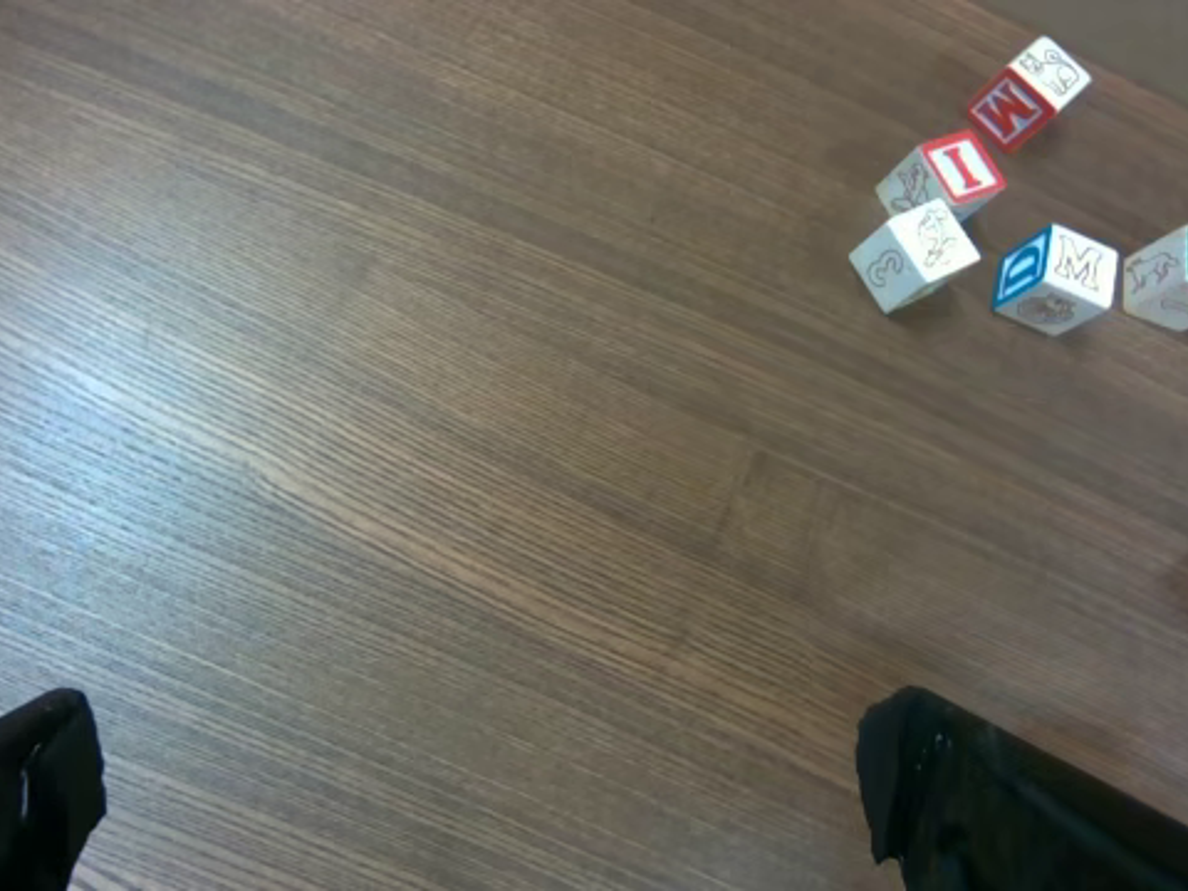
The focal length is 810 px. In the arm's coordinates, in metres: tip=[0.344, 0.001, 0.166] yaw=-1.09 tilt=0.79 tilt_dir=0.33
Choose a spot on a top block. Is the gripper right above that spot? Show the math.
Top block: pixel (1045, 77)
Where the gripper would land: (405, 719)
Error right in the image ≈ 0.270 m
Error up in the image ≈ 0.274 m
Image right, in the arm's axes = (cos(yaw), sin(yaw)) = (cos(-1.09), sin(-1.09)) = (0.462, -0.887)
Image up, in the arm's axes = (-sin(yaw), cos(yaw)) = (0.887, 0.462)
Move = error right · image right + error up · image up = 0.270 · (0.462, -0.887) + 0.274 · (0.887, 0.462) = (0.368, -0.113) m
Target = tip + move = (0.344, 0.001) + (0.368, -0.113) = (0.712, -0.112) m
Distance to move = √(0.368² + (-0.113)²) = 0.385 m
Lined up (within 0.02 m)? 0.385 ≥ 0.02, so no
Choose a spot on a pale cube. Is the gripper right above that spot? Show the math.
Pale cube: pixel (919, 248)
Where the gripper would land: (405, 719)
Error right in the image ≈ 0.194 m
Error up in the image ≈ 0.179 m
Image right, in the arm's axes = (cos(yaw), sin(yaw)) = (cos(-1.09), sin(-1.09)) = (0.462, -0.887)
Image up, in the arm's axes = (-sin(yaw), cos(yaw)) = (0.887, 0.462)
Move = error right · image right + error up · image up = 0.194 · (0.462, -0.887) + 0.179 · (0.887, 0.462) = (0.248, -0.089) m
Target = tip + move = (0.344, 0.001) + (0.248, -0.089) = (0.592, -0.088) m
Distance to move = √(0.248² + (-0.089)²) = 0.263 m
Lined up (within 0.02 m)? 0.263 ≥ 0.02, so no
